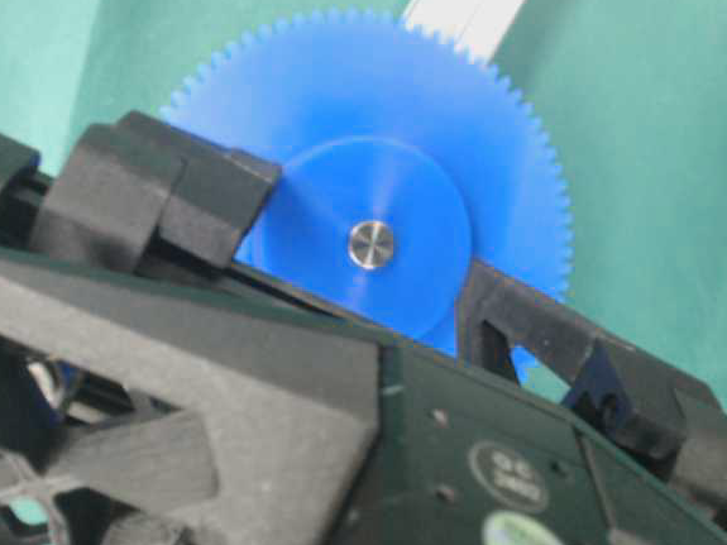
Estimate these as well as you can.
Of the shaft at (x=371, y=244) and the spot at (x=642, y=123), the shallower in depth is the shaft at (x=371, y=244).
The depth of the gear at (x=348, y=91) is 16.8cm.
Measured from the camera, the closer of the spot at (x=699, y=204) and the spot at (x=449, y=221) is the spot at (x=449, y=221).
